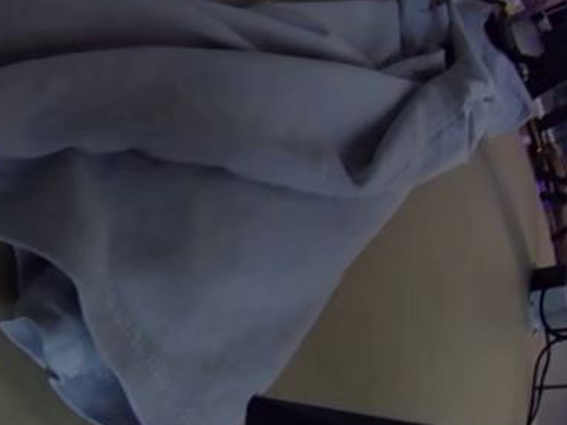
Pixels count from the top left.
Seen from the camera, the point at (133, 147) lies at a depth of 16.0 cm.
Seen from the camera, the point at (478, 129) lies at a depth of 37.2 cm.
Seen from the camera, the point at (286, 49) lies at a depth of 25.3 cm.
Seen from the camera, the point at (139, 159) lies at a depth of 16.7 cm.
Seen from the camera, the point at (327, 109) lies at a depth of 24.0 cm.
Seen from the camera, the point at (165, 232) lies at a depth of 16.1 cm.
